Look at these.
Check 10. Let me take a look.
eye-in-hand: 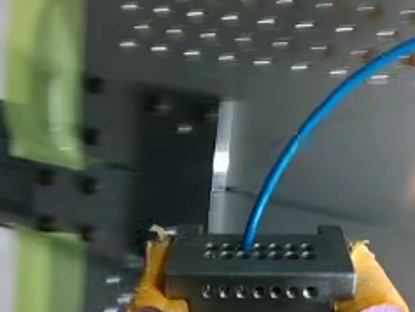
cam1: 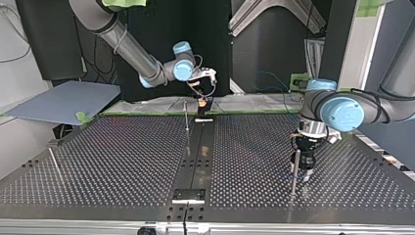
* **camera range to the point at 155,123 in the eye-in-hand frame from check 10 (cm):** 29.9
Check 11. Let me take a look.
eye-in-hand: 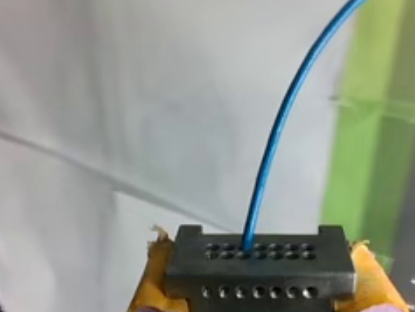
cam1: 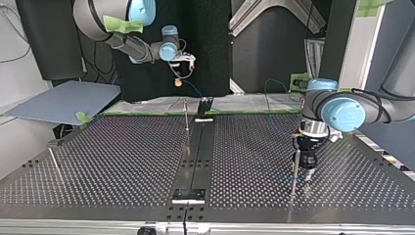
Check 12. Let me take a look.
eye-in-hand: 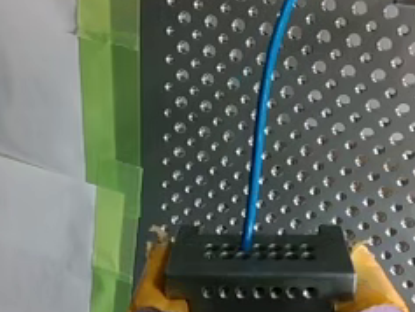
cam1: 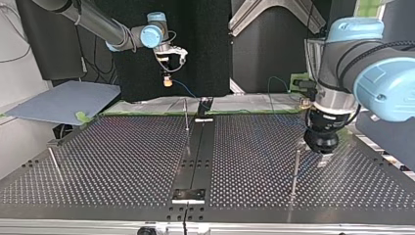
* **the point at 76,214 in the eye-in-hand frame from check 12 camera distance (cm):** 47.7
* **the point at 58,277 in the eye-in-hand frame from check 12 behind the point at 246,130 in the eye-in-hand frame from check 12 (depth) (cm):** 12.0
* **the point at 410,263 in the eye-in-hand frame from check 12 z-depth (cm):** 37.9
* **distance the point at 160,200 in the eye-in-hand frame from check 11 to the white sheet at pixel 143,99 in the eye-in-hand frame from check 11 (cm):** 8.3
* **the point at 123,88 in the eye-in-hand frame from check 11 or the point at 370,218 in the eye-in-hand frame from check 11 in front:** point at 370,218 in the eye-in-hand frame from check 11
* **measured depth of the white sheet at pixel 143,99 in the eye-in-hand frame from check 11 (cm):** 40.9
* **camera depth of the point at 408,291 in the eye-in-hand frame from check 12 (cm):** 38.7
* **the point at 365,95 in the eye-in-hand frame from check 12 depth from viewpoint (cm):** 35.5
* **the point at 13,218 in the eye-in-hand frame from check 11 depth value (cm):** 53.8
